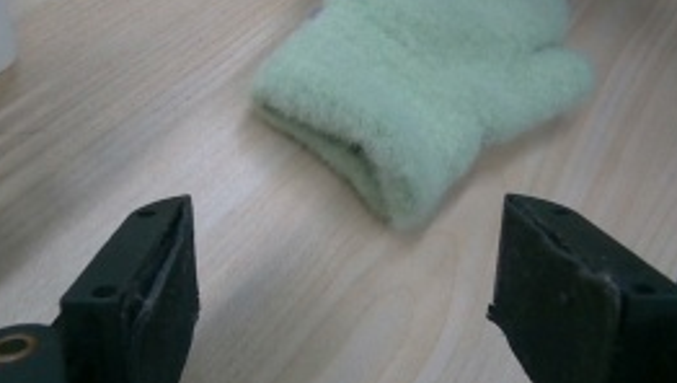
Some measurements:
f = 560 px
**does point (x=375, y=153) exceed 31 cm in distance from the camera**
Nope.

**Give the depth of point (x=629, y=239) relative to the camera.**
Approximately 17.8 cm.

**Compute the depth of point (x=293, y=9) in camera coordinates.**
About 18.0 cm from the camera.

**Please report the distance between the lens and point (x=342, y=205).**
It's 15.2 cm away.

